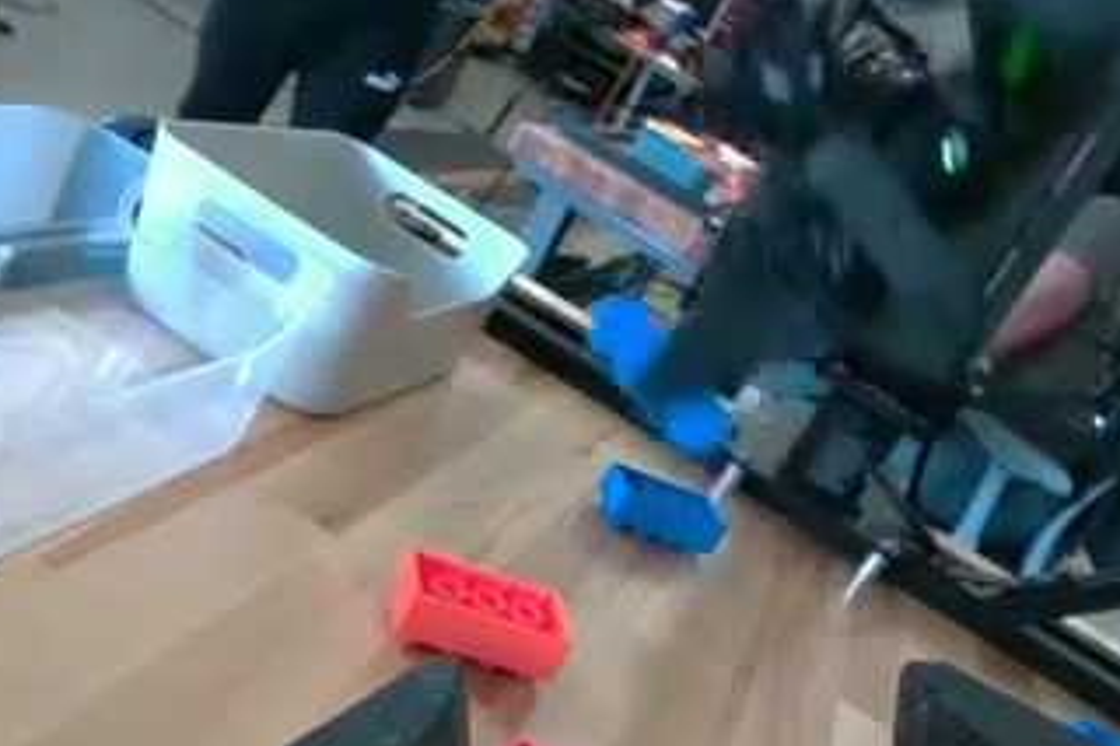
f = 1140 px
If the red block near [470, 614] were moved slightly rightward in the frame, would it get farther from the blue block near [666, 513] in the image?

no

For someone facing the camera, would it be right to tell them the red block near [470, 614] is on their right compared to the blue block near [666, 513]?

yes

